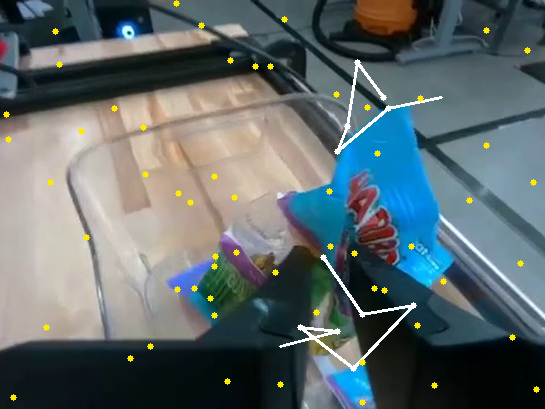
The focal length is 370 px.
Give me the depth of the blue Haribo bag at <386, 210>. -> 103 millimeters
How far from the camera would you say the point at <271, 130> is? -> 413 millimeters
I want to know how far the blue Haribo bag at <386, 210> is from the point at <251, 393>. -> 77 millimeters
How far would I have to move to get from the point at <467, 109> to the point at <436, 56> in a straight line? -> 785 millimeters
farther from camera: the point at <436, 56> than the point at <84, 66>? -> yep
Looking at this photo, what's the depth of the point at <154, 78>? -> 474 millimeters
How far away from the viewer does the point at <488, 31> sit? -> 3048 millimeters
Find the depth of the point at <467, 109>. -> 2214 millimeters
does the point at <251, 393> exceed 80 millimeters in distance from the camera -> nope
